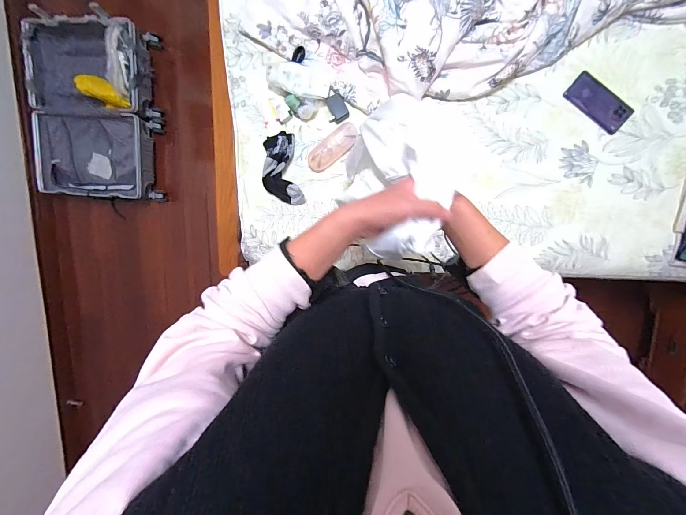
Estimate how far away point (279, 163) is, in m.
0.77
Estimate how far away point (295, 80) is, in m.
0.75
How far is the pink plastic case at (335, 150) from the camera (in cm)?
79.0
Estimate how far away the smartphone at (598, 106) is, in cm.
75.6
